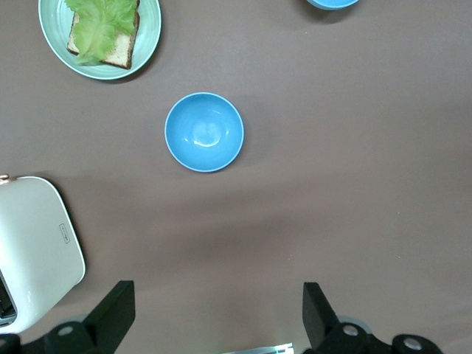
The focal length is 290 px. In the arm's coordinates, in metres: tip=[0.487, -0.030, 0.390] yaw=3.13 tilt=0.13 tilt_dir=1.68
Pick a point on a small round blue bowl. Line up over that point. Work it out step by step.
Small round blue bowl: at (203, 129)
Spot straight below the gripper: (229, 167)
Error right in the picture ≈ -0.044 m
Error up in the picture ≈ 0.074 m
Picture right, in the arm's axes = (cos(yaw), sin(yaw)) = (cos(3.13), sin(3.13)) = (-1.000, 0.012)
Picture up, in the arm's axes = (-sin(yaw), cos(yaw)) = (-0.012, -1.000)
Move = error right × picture right + error up × picture up = -0.044 × (-1.000, 0.012) + 0.074 × (-0.012, -1.000) = (0.043, -0.075) m
New position = tip + move = (0.487, -0.030) + (0.043, -0.075) = (0.530, -0.105) m
Distance to move = √(0.043² + (-0.075)²) = 0.086 m
Lined up before the move (within 0.02 m)? 0.086 ≥ 0.02, so no
